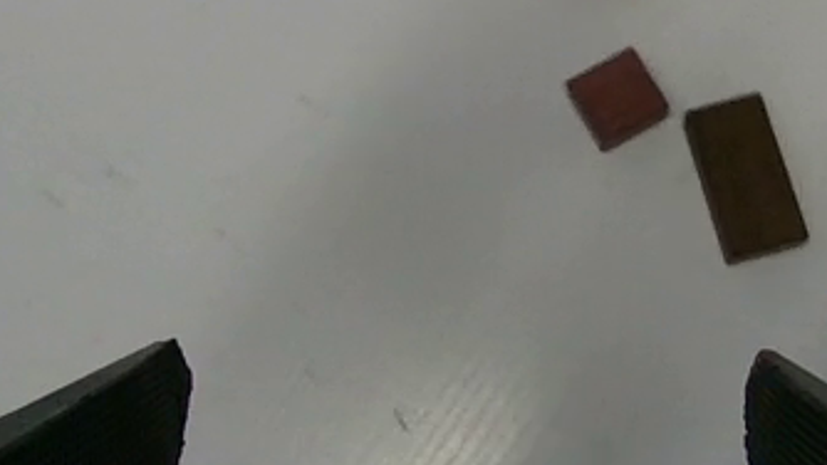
Prompt: A speaker who always confuses left and right asks for 'the right one' of the dark brown block at x=741, y=169 and the small dark red-brown cube at x=615, y=95 in this picture. Which do they actually want, the dark brown block at x=741, y=169 or the small dark red-brown cube at x=615, y=95? Answer in JSON.
Response: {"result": "the small dark red-brown cube"}

Prompt: Which direction, left or right as seen by the camera, moves the dark brown block at x=741, y=169 horizontally farther from the small dark red-brown cube at x=615, y=95? Answer in JSON.
Response: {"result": "right"}

